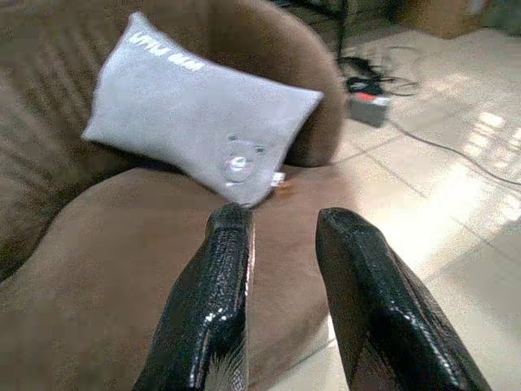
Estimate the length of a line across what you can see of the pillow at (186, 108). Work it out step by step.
Physical size ≈ 38.6 cm
Edge pixels: (101, 70), (285, 152)
Size in pixels = sqrt((285 - 101)^2 + (152 - 70)^2) = 201 px
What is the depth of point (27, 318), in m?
0.461
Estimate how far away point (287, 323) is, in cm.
46.8
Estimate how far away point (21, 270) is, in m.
0.535
